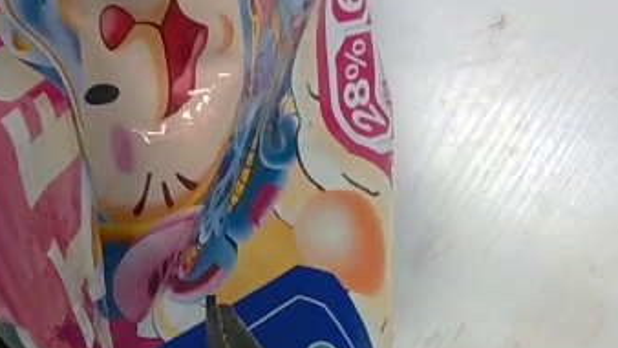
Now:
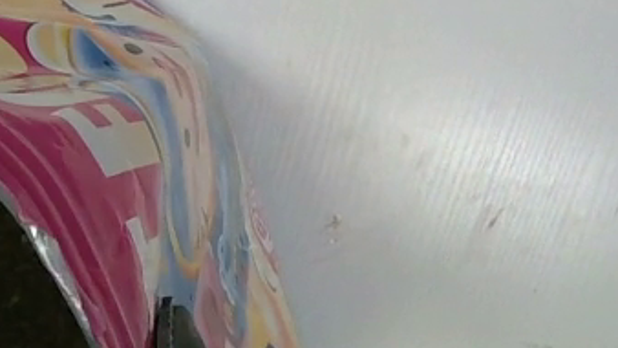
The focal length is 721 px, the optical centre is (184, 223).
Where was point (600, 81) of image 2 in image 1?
out of view
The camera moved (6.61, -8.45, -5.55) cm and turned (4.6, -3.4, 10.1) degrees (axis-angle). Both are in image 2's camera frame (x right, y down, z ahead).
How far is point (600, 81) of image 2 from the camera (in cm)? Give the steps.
Match in image 1: out of view, so can't triangulate
Depth by eye ≈ 37.1 cm
